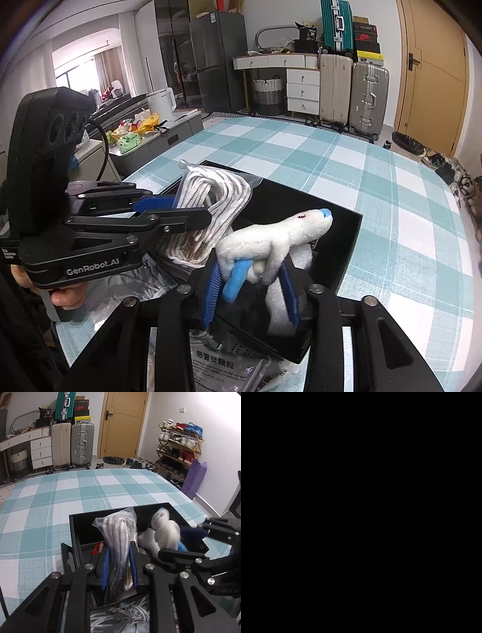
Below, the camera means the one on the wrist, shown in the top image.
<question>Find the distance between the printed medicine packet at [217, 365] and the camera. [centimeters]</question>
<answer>Roughly 10.4 centimeters</answer>
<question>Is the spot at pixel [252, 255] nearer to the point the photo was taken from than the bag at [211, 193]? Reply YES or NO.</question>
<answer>YES</answer>
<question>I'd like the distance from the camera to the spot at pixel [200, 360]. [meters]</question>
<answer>Roughly 0.109 meters</answer>
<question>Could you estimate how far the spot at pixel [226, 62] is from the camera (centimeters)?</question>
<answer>Roughly 162.4 centimeters</answer>
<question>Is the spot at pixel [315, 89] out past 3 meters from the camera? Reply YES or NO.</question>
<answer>NO</answer>
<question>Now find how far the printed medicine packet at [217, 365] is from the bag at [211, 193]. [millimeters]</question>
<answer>Roughly 137 millimeters</answer>
